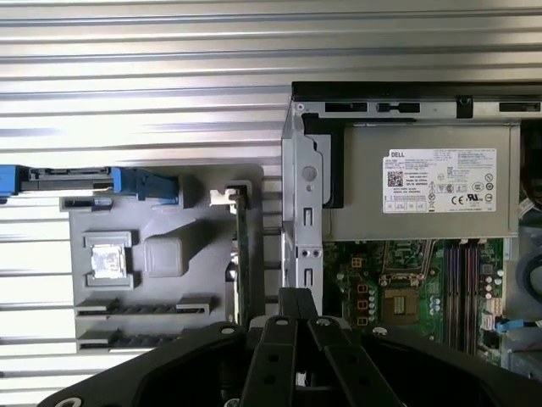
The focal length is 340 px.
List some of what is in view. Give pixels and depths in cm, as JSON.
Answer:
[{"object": "processor chip", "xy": [107, 262], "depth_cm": 35.9}, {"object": "power supply", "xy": [423, 181], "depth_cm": 22.3}, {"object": "computer case", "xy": [301, 213], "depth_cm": 20.8}, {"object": "white label", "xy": [440, 180], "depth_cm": 22.3}, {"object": "ram", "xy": [452, 297], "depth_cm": 36.8}, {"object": "gray holder", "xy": [196, 281], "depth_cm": 37.2}]

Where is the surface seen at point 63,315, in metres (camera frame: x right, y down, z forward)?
(-0.240, 0.124, 0.381)

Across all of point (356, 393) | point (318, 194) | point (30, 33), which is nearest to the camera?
point (356, 393)

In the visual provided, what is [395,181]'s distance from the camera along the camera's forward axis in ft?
0.731

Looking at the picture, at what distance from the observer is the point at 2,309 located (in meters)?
0.381

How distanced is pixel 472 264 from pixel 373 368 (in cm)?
34.0

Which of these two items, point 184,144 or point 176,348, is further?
point 184,144

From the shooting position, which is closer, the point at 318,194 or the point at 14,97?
the point at 318,194

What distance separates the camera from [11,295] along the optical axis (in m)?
0.380

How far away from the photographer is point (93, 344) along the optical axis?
354 millimetres

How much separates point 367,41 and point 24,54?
38.3 centimetres

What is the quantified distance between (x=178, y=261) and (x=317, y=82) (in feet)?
0.498

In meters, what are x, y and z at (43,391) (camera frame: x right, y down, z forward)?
(-0.266, 0.214, 0.386)

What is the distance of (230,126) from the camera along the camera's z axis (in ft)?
1.224

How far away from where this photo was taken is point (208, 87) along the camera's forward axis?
1.217 feet

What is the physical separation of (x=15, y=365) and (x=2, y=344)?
0.028m

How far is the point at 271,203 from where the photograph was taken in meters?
0.377

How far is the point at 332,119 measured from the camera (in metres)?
0.209
